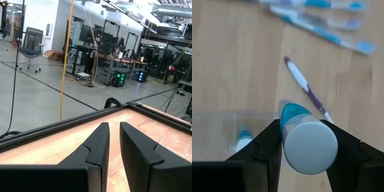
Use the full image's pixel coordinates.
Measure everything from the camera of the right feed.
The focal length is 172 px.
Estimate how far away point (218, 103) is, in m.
0.271
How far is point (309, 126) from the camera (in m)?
0.074
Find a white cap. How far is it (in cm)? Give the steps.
Location: (309, 147)
Endpoints: (292, 166), (330, 129)
Span in pixels = √((330 − 292)² + (166 − 129)²) = 53 px
Physical span ≈ 2.3 cm
Depth = focal length × physical span ÷ span in pixels = 172 × 2.3 ÷ 53 = 7.5 cm
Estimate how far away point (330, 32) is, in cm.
32.3
